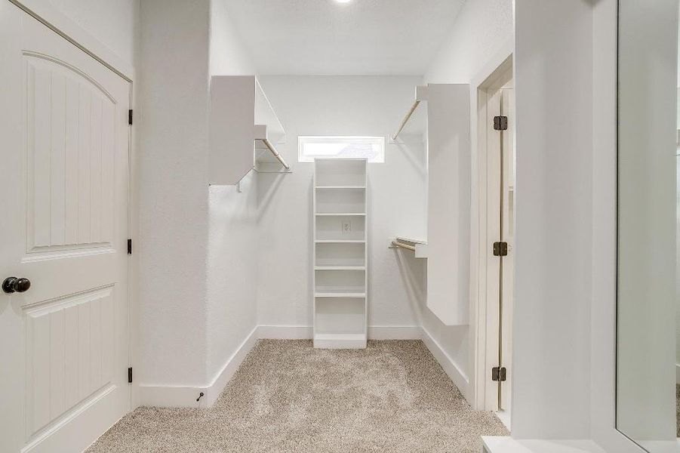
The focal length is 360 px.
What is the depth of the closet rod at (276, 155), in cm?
265.9
